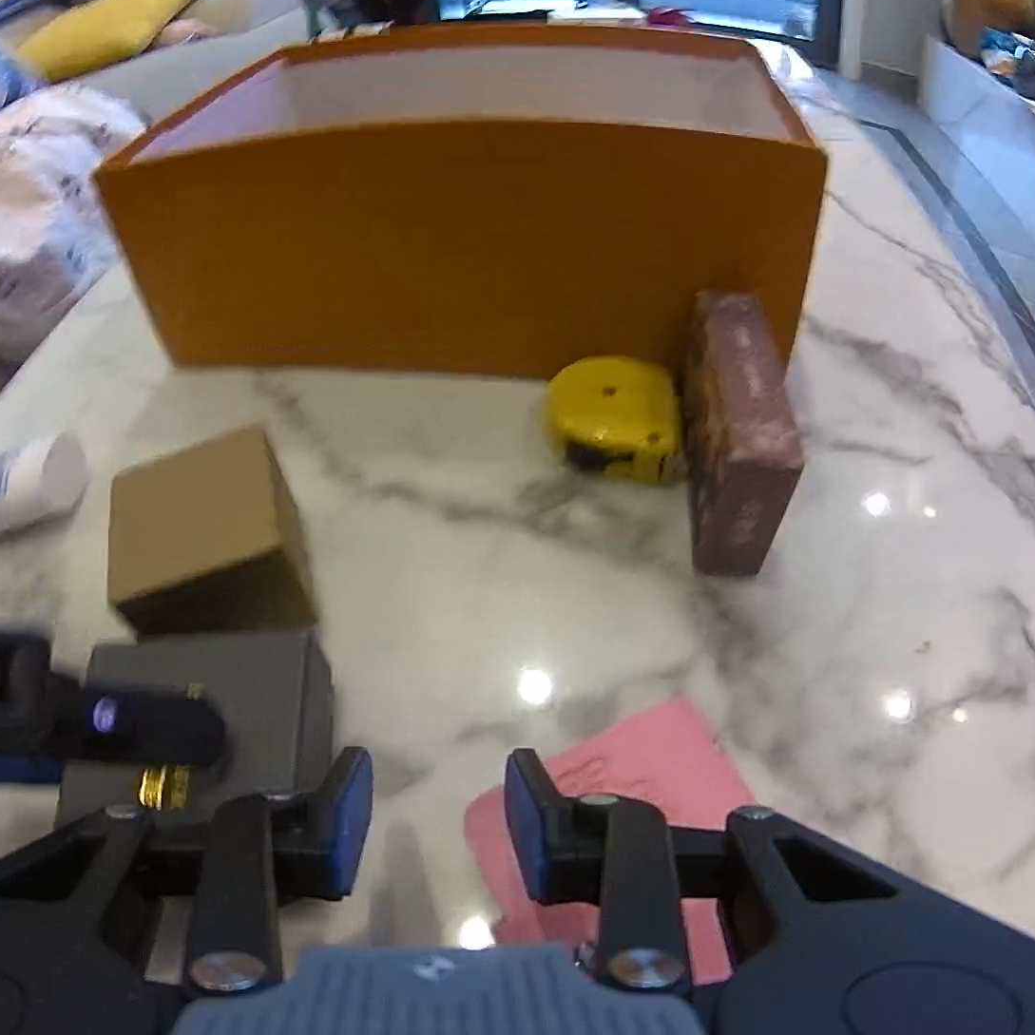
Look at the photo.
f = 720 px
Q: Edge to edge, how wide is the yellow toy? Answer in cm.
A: 4.9 cm
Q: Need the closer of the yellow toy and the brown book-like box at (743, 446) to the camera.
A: The brown book-like box
